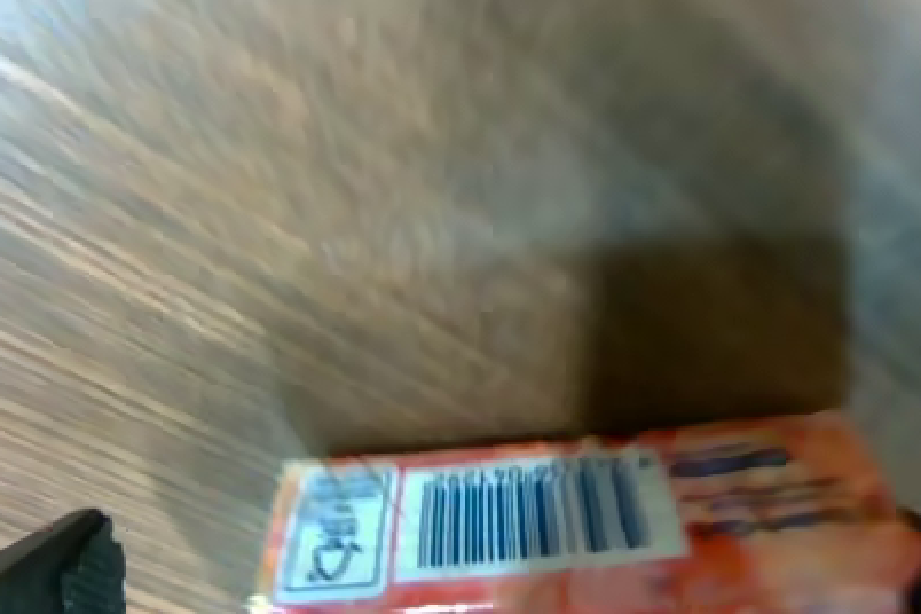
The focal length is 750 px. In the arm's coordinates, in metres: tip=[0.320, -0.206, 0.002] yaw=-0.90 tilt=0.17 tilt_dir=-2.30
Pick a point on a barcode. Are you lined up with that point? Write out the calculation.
Barcode: pixel (521, 514)
Where the gripper would land: (485, 464)
Error right in the image ≈ 0.004 m
Error up in the image ≈ 0.010 m, after correcting for the viewing angle (in raw pixels, the point is below the landing spot)
Image right, in the arm's axes = (cos(yaw), sin(yaw)) = (cos(-0.90), sin(-0.90)) = (0.622, -0.783)
Image up, in the arm's axes = (-sin(yaw), cos(yaw)) = (0.783, 0.622)
Move = error right * image right + error up * image up = 0.004 * (0.622, -0.783) + 0.010 * (0.783, 0.622) = (0.010, 0.003) m
Target = tip + move = (0.320, -0.206) + (0.010, 0.003) = (0.330, -0.203) m
Length of the move = sqrt(0.010^2 + 0.003^2) = 0.010 m
Lined up (within 0.02 m)? 0.010 < 0.02, so yes
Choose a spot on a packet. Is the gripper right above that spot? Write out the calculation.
Packet: pixel (688, 560)
Where the gripper would land: (485, 464)
Error right in the image ≈ 0.023 m
Error up in the image ≈ 0.013 m, after correcting for the viewing angle (in raw pixels, the point is below the landing spot)
Image right, in the arm's axes = (cos(yaw), sin(yaw)) = (cos(-0.90), sin(-0.90)) = (0.622, -0.783)
Image up, in the arm's axes = (-sin(yaw), cos(yaw)) = (0.783, 0.622)
Move = error right * image right + error up * image up = 0.023 * (0.622, -0.783) + 0.013 * (0.783, 0.622) = (0.024, -0.010) m
Target = tip + move = (0.320, -0.206) + (0.024, -0.010) = (0.344, -0.216) m
Length of the move = sqrt(0.024^2 + (-0.010)^2) = 0.026 m
Lined up (within 0.02 m)? 0.026 >= 0.02, so no
